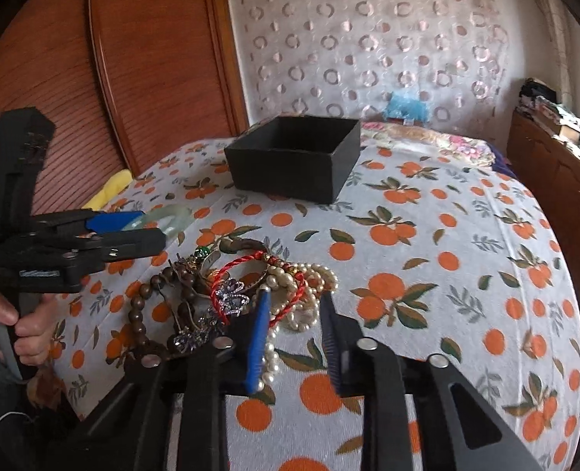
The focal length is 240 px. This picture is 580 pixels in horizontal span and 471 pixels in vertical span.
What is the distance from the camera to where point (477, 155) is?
2.913 feet

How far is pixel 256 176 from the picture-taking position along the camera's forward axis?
258 millimetres

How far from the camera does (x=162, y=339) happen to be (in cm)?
14.9

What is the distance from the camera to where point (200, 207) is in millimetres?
271

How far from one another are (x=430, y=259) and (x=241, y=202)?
20.4cm

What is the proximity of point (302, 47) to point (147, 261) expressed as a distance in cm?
213.2

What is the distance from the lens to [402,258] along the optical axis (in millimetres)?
177

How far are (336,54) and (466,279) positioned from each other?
2061 millimetres

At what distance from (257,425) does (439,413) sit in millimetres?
104

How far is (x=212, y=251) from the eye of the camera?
197 mm

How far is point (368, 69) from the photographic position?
1515 millimetres

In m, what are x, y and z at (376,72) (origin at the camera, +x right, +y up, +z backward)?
(0.690, 1.326, -1.514)

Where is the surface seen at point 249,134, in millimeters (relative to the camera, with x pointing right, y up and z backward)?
(-52, 130, -284)

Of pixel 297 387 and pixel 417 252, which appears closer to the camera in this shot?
pixel 297 387

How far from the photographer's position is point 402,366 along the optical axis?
6.5 cm

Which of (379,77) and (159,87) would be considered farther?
(379,77)

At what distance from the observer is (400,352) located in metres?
0.124

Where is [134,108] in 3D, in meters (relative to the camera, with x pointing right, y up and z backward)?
(-0.625, 0.509, -0.702)

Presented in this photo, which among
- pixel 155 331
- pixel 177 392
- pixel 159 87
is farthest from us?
pixel 159 87

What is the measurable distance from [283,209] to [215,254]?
0.284 ft

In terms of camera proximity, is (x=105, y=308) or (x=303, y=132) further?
(x=303, y=132)

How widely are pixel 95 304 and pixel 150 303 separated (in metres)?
0.082

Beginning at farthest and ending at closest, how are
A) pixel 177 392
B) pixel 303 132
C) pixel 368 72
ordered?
pixel 368 72
pixel 303 132
pixel 177 392
